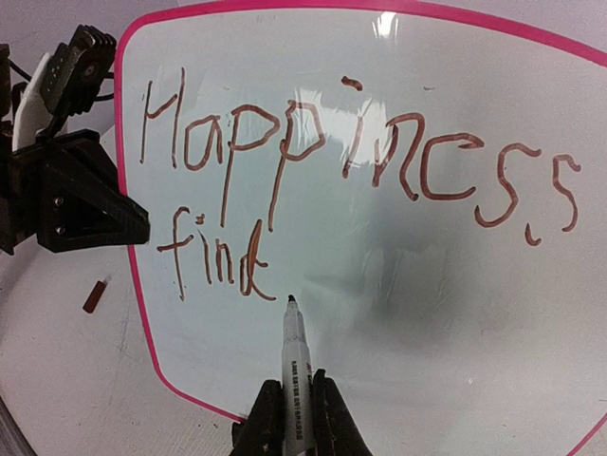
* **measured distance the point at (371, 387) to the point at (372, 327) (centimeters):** 4.6
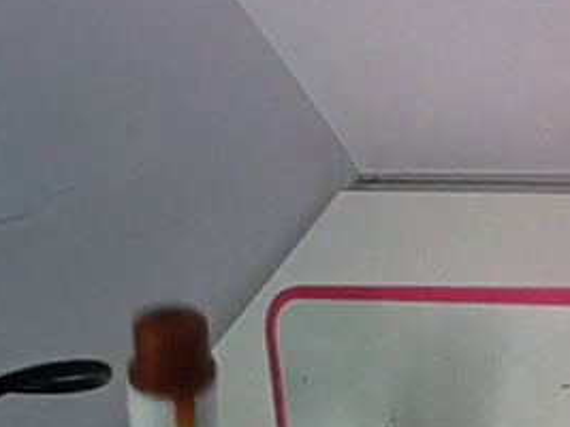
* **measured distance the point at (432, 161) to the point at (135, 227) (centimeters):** 36.6
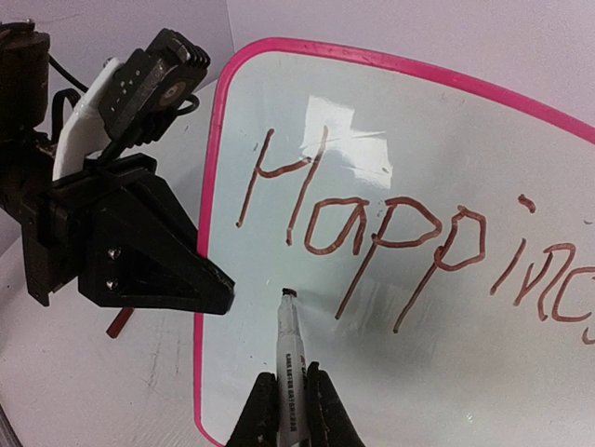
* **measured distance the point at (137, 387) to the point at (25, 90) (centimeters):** 27.9
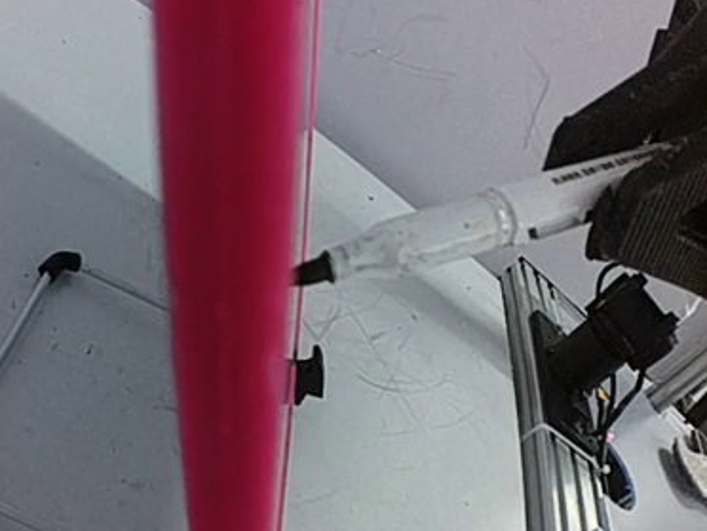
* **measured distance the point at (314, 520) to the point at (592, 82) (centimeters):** 58.4
